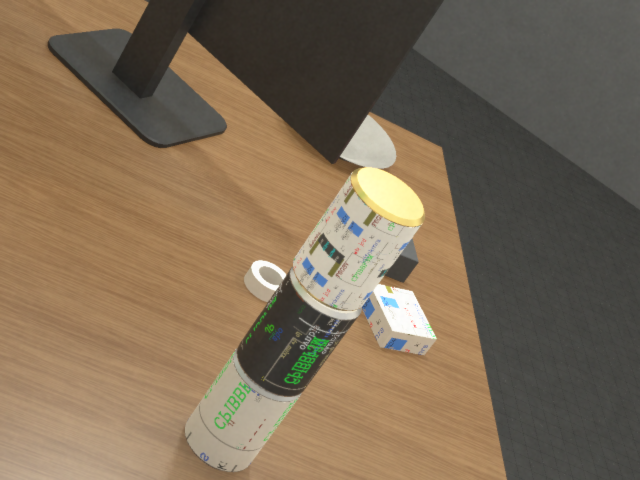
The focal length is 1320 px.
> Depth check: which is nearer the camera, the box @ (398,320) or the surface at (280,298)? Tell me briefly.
The surface at (280,298) is nearer.
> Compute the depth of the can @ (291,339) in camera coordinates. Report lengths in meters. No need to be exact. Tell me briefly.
1.2 m, roughly.
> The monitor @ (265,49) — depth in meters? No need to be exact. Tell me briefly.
Close to 1.6 m.
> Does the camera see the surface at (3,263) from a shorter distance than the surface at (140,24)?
Yes.
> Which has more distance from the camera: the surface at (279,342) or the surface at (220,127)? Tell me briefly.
The surface at (220,127) is further away.
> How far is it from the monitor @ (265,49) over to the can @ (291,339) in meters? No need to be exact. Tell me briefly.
Roughly 0.6 m in a straight line.
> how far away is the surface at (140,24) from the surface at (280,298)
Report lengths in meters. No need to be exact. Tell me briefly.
About 0.6 m.
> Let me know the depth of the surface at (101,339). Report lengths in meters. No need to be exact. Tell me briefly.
I'd say 1.3 m.
